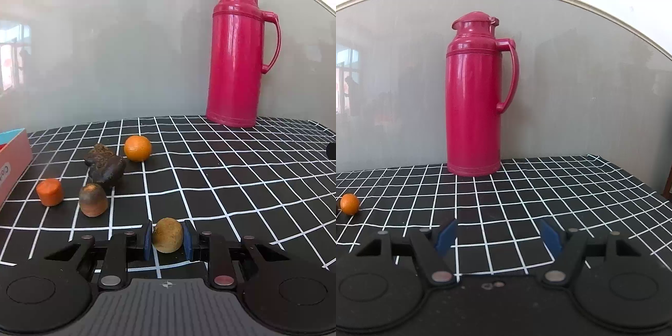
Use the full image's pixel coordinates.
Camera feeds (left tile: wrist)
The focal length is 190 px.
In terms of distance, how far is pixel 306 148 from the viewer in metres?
0.357

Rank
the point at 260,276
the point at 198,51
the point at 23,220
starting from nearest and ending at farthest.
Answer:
the point at 260,276 < the point at 23,220 < the point at 198,51

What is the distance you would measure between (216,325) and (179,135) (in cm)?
35.7

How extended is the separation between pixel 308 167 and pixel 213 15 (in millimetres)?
401

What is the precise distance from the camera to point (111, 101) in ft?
1.532

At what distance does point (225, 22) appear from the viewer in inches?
13.15

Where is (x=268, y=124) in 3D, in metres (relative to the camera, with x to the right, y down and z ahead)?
(0.283, -0.125, 0.482)

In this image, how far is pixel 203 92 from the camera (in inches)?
19.60

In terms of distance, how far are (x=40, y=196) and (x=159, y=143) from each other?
0.217m

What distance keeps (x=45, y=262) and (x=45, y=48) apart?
20.78 inches

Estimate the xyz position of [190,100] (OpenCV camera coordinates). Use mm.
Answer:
(61, -186, 505)

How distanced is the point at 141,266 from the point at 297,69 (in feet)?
2.413

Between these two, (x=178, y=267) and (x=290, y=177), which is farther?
(x=290, y=177)

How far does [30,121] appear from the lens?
435 mm

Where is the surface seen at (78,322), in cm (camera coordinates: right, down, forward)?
(-2.5, 4.2, 3.5)

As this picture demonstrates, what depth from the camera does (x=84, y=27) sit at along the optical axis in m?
0.353

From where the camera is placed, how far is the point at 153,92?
476 mm

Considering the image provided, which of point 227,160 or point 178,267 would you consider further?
point 227,160

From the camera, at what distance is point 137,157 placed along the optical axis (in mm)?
269

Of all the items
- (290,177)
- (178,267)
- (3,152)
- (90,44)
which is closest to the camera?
(178,267)

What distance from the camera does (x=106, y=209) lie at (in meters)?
0.196

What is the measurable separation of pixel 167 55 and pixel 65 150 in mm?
336

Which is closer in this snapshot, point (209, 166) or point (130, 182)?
point (130, 182)
